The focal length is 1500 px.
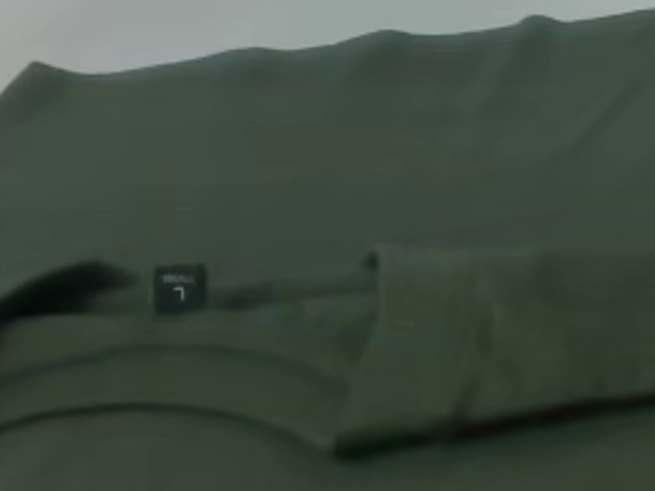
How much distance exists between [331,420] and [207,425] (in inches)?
1.49

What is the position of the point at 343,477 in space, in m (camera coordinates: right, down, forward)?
(0.004, 0.054, 0.348)

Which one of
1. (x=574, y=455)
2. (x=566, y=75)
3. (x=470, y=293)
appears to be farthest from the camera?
(x=566, y=75)

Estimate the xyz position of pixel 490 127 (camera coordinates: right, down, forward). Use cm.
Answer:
(5.6, -4.0, 51.3)

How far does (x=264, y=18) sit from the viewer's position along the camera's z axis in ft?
2.380

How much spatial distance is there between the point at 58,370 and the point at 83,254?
8.7 centimetres

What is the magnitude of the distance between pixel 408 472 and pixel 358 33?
347 millimetres

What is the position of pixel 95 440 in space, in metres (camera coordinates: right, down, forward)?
(-0.062, 0.052, 0.407)

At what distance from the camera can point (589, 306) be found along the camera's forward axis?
37.4 cm

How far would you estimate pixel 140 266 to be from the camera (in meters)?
0.504

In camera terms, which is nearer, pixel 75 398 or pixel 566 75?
pixel 75 398

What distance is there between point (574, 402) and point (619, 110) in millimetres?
173

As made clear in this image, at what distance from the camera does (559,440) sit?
0.332 metres

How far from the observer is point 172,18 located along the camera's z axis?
30.75 inches

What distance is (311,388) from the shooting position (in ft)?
1.284

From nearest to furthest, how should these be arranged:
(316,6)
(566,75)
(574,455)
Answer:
(574,455) < (566,75) < (316,6)

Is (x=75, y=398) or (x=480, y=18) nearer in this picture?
(x=75, y=398)

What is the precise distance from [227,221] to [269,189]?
24mm

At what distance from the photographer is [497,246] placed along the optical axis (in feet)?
1.411

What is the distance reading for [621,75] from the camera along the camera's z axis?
514mm

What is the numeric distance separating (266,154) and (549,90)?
109mm

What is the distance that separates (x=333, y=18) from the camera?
0.688 meters

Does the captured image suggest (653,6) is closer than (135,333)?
No
